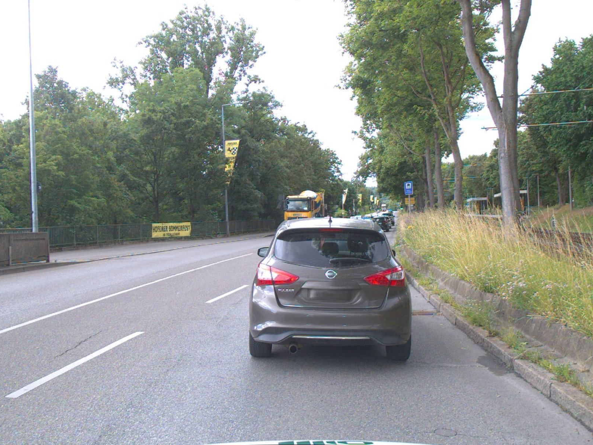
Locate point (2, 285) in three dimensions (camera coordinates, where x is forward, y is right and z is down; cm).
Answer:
(1371, -674, 138)

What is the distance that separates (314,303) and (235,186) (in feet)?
166

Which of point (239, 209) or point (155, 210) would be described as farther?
point (239, 209)

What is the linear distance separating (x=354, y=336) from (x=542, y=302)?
2.48 m

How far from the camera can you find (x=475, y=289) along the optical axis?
9.72 metres

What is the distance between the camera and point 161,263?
1990 centimetres

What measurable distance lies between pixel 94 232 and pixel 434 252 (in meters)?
23.6

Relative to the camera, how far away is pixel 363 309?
6.03 meters

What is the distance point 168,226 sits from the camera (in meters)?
40.6

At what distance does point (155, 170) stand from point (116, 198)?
25.8 ft

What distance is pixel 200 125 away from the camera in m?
44.4

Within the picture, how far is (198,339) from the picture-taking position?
300 inches

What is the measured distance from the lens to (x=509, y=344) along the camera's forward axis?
6673mm

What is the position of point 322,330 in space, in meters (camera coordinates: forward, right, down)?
(5.91, 0.26, 1.02)

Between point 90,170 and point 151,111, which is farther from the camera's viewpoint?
point 151,111

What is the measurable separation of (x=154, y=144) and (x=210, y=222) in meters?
6.94

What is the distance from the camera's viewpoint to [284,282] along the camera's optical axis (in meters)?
6.17

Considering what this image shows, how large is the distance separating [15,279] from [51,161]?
1691 cm

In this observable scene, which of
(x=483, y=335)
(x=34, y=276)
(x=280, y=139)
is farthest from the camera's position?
(x=280, y=139)

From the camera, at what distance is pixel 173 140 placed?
46449 millimetres

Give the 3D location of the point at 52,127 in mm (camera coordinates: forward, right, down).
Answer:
(32667, -13345, -4955)

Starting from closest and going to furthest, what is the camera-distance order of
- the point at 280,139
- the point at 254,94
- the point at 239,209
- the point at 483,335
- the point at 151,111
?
the point at 483,335 → the point at 151,111 → the point at 239,209 → the point at 254,94 → the point at 280,139
